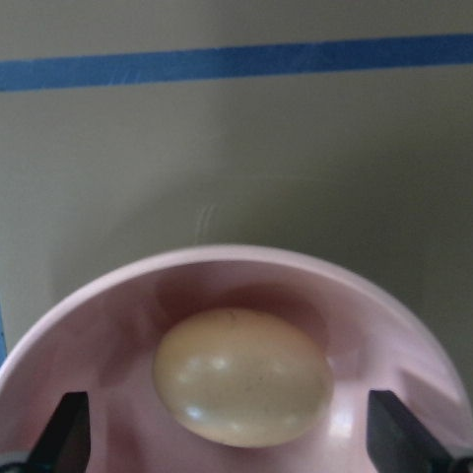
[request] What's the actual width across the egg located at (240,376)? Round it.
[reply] 2 in
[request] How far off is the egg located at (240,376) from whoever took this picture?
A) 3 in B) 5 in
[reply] B
